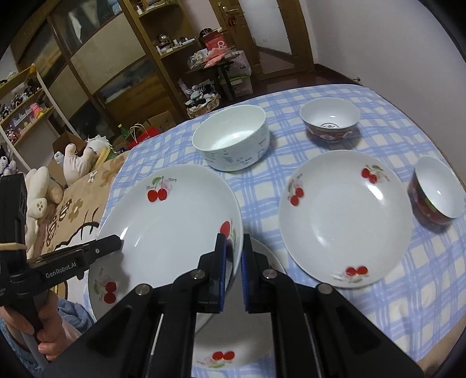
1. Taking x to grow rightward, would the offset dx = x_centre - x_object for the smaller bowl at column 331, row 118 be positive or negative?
negative
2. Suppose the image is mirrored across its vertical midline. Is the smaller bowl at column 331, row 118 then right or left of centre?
left
